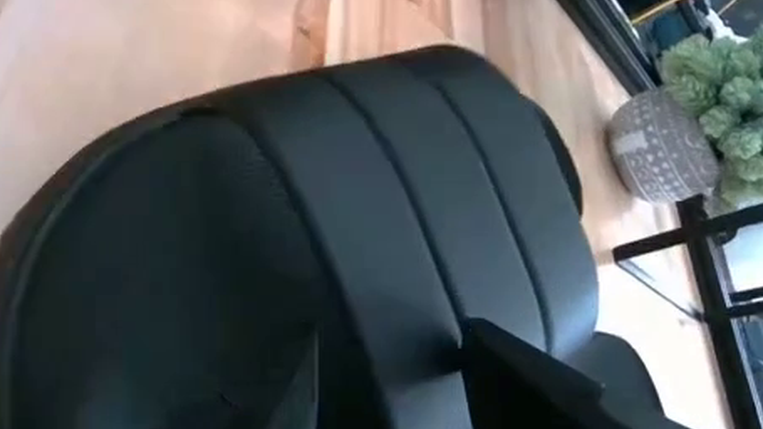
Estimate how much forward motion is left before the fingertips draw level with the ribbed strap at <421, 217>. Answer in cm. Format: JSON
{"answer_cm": 0.9}
